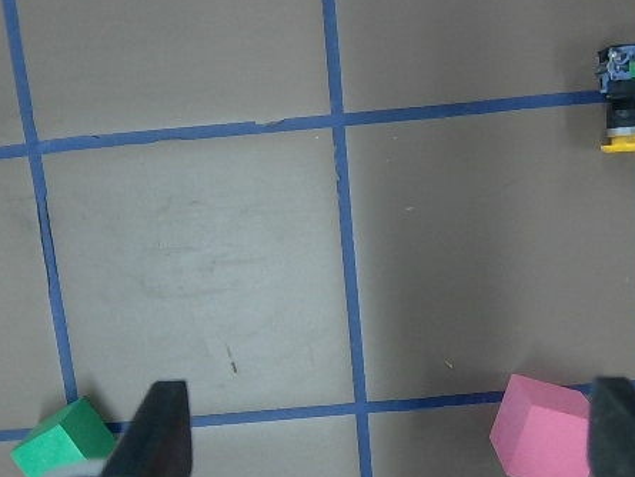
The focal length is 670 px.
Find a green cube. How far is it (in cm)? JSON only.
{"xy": [74, 434], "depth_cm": 51.9}
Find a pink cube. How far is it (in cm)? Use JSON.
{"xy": [540, 427], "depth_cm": 48.9}
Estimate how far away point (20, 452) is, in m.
0.51
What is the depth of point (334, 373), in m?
0.55
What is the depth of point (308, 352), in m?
0.55
